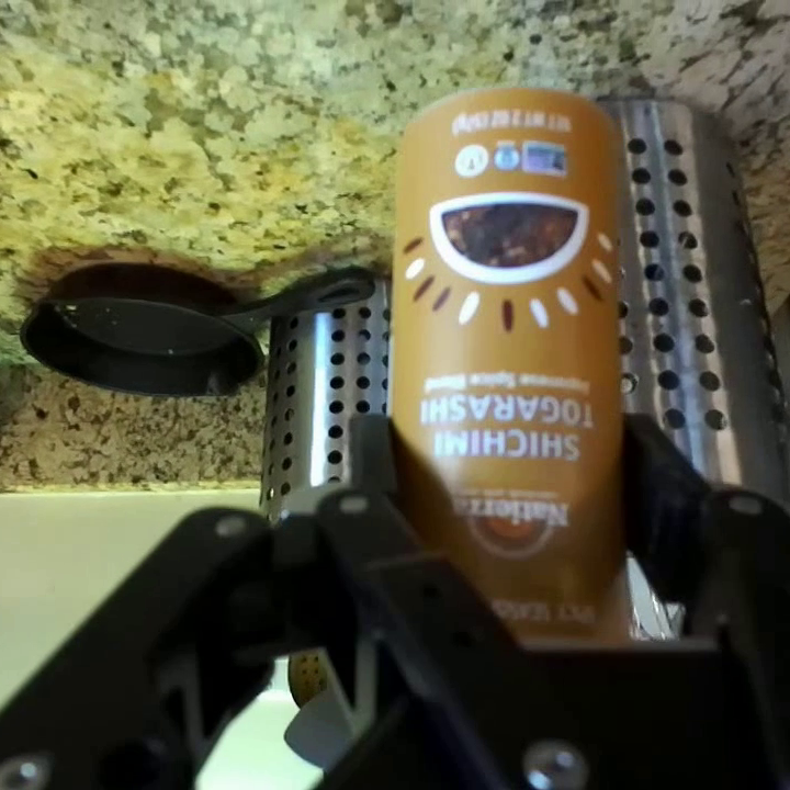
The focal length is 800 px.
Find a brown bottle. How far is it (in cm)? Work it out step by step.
Position in the image: (507, 360)
Edge pixels: (392, 370), (619, 366)
Span in pixels = sqrt((619 - 392)^2 + (370 - 366)^2) = 227 px
True span: about 4.3 cm
Depth = focal length * true span / span in pixels = 800 * 4.3 / 227 = 15.2 cm
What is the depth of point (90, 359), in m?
0.59
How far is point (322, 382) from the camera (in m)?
0.48
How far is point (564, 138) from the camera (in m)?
0.15
